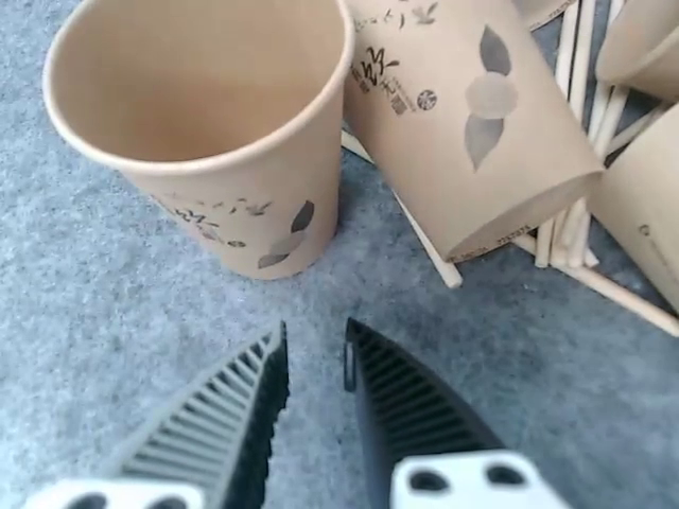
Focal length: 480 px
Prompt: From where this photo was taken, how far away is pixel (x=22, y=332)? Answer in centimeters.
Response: 17.0 cm.

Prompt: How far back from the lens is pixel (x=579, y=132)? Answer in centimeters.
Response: 12.7 cm.

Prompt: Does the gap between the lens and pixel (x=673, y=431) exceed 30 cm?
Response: No.

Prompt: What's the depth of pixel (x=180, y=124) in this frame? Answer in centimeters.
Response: 15.3 cm.

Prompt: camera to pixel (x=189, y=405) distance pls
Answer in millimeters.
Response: 94 mm.

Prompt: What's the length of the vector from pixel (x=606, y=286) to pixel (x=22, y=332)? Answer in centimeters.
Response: 20.0 cm.

